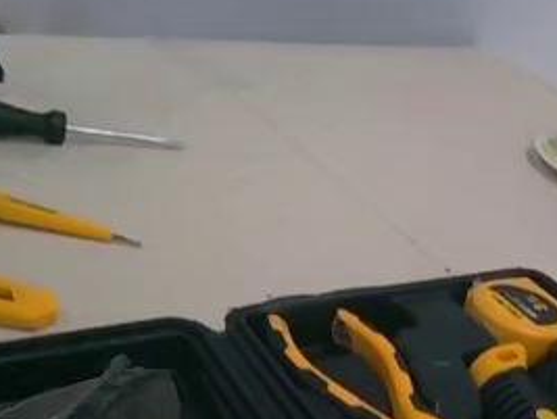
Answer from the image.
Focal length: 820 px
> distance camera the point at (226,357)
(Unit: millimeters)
About 322 millimeters.
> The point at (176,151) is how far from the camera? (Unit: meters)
About 0.561 meters.
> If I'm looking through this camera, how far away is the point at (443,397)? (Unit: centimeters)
About 31.8 centimeters.
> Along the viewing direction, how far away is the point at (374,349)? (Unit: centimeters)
About 33.8 centimeters.
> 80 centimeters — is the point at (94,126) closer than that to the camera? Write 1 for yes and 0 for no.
1
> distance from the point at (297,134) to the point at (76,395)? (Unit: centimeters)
About 55.8 centimeters.
